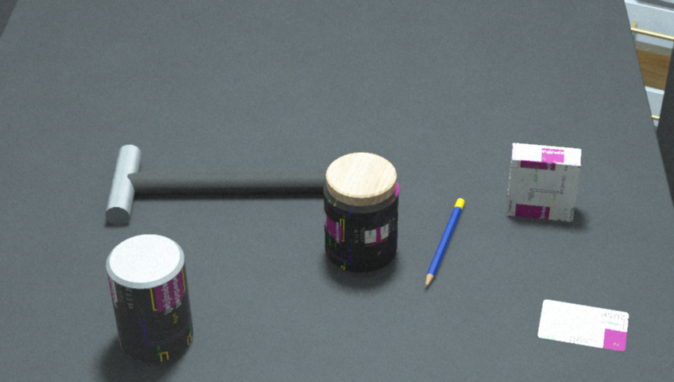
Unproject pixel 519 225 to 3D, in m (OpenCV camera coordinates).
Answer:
(0.201, 0.038, 1.380)

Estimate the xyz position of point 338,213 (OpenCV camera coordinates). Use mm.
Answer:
(1, 23, 1275)

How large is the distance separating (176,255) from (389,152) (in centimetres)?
37.8

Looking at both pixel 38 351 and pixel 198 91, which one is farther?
pixel 198 91

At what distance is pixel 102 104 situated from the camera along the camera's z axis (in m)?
1.56

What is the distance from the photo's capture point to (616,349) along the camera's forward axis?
1.24 meters

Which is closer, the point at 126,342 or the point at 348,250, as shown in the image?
the point at 126,342

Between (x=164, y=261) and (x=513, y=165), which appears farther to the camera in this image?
(x=513, y=165)

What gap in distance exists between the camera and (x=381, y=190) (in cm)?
126.0

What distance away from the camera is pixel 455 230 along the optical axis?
4.512 feet

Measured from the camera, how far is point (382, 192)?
1.26 metres

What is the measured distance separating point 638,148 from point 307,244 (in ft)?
1.39

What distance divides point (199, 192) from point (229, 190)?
0.111 ft

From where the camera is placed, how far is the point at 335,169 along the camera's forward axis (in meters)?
1.28

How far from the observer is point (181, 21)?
170.5cm

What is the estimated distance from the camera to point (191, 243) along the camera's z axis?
136.4cm

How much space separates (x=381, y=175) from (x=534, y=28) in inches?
19.85
